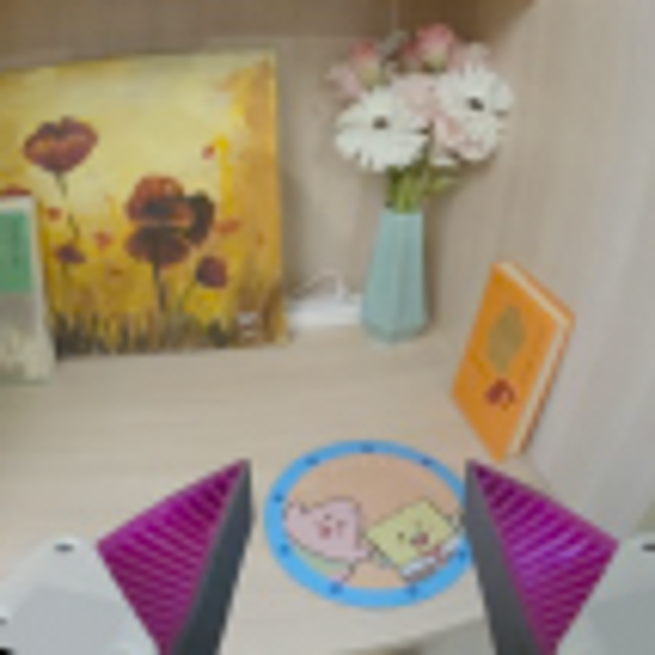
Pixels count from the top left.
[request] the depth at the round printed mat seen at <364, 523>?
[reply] 510 millimetres
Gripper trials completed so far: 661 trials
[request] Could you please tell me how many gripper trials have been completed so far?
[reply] So far, 661 trials have been completed.
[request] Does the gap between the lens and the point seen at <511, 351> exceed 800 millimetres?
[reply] No
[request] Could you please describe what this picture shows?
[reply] A gripper with two purple ridged fingers is over a pale wooden surface with a cartoon mat, a vase of flowers, a painting of flowers and an orange book.
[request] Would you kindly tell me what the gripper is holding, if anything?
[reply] Nothing that can be seen
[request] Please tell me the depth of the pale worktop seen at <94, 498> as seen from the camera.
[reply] 510 millimetres
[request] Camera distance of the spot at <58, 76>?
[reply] 563 millimetres
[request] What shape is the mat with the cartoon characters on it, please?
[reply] The mat is round.
